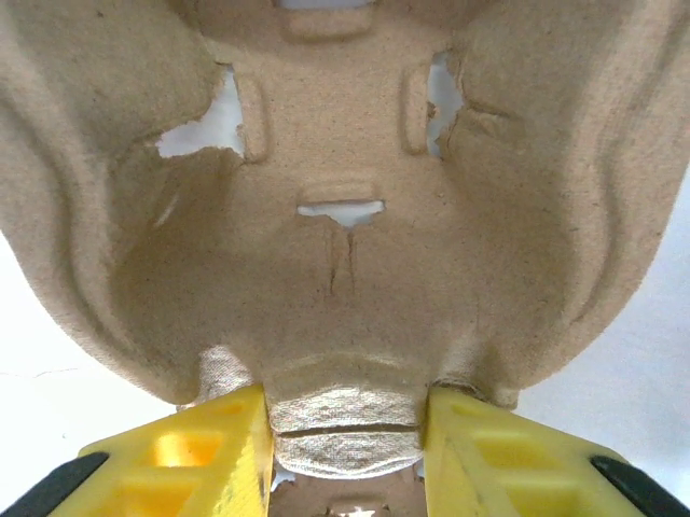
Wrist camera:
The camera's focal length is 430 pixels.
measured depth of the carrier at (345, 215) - 0.102 m.
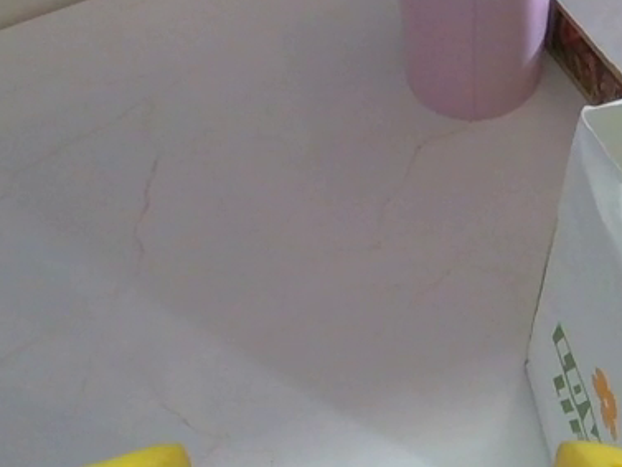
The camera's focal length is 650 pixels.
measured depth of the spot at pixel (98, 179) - 0.533 m.
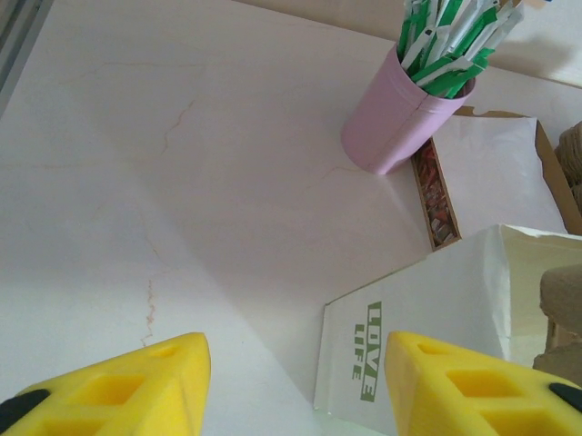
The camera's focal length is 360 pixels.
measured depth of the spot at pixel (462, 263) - 0.185 m.
